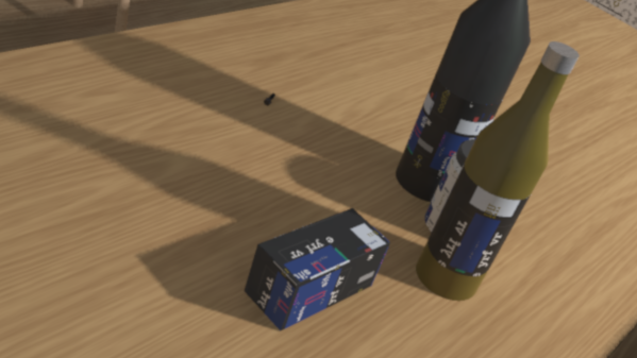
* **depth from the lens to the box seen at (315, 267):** 72.1 centimeters
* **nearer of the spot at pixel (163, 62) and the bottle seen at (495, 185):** the bottle seen at (495, 185)
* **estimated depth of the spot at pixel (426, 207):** 96.5 centimeters
